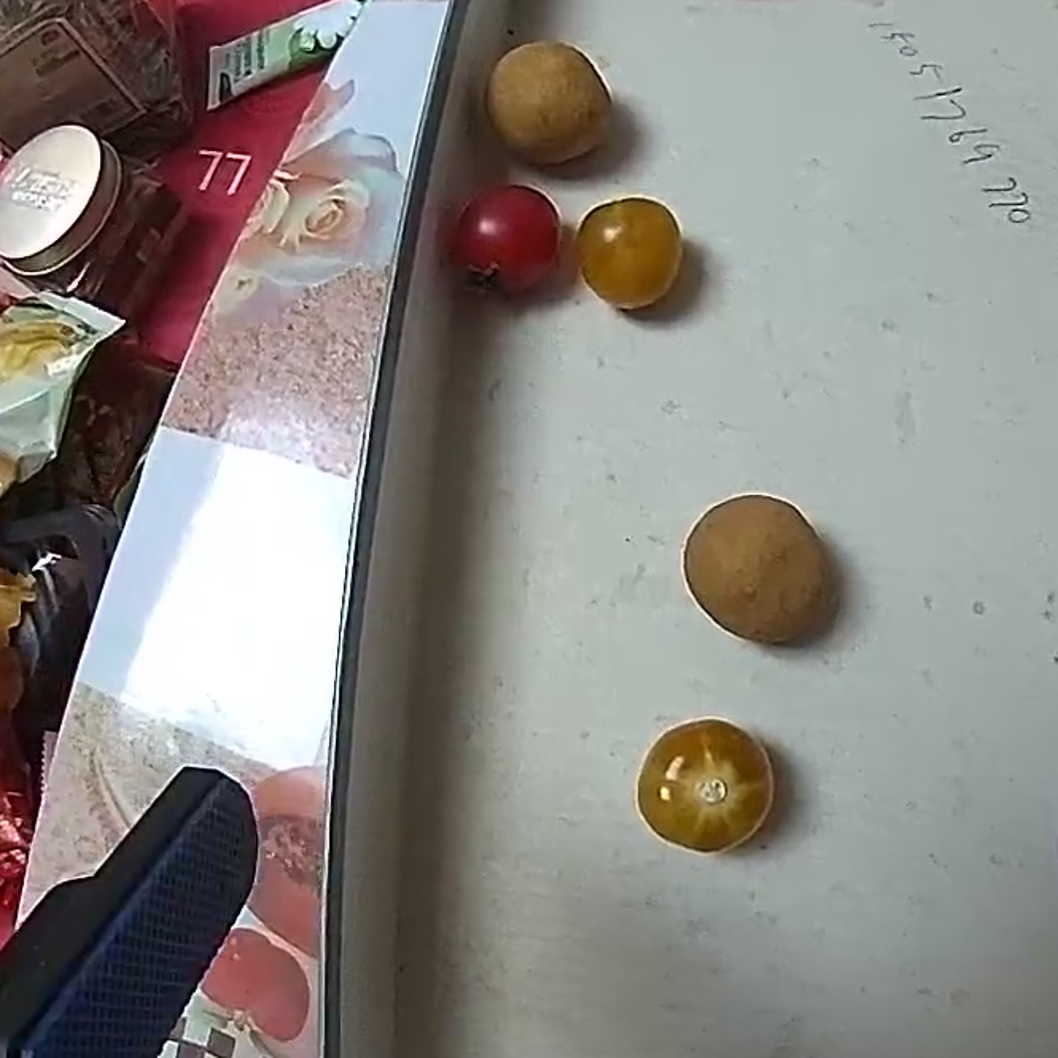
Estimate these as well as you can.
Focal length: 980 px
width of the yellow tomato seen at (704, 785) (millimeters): 23
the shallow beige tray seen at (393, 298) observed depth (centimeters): 17.1
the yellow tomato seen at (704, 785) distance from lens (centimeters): 15.8
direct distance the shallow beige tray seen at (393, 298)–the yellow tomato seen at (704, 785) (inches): 4.0
